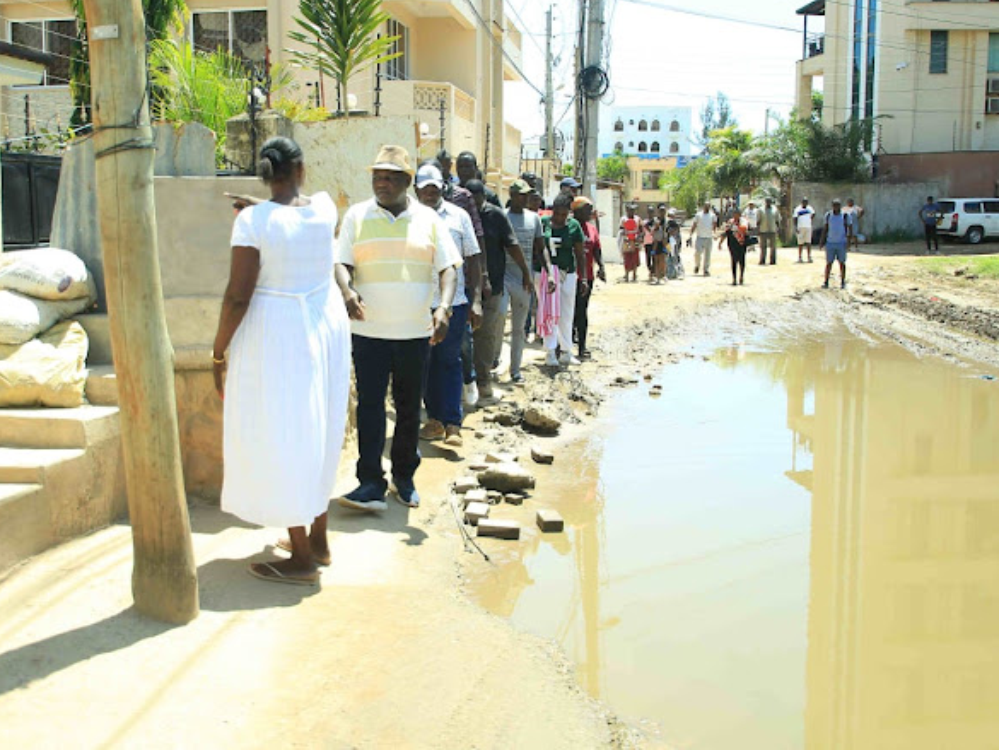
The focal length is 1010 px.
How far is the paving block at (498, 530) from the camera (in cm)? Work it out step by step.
Edges: (476, 527), (520, 531)
True span ≈ 23.3 cm
Apparent span = sqrt((520 - 476)^2 + (531 - 527)^2) = 44 px
Depth = focal length * true span / apparent span = 1010 * 23.3 / 44 = 534.8 cm
